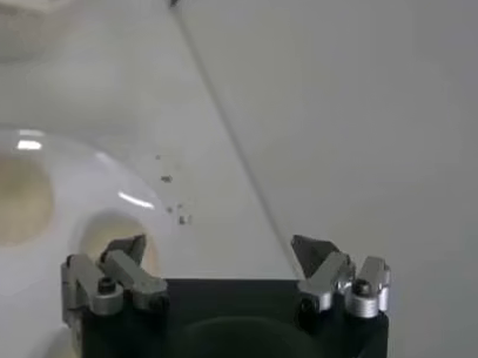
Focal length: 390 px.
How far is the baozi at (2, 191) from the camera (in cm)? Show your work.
Actual span ≈ 8.4 cm
Opposite edges: (2, 153), (2, 245)
Apparent span = 245 - 153 = 92 px
Depth = focal length * actual span / apparent span = 390 * 8.4 / 92 = 35.6 cm
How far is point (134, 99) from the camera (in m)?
0.514
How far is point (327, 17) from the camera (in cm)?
46.7
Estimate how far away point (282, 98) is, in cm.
52.6
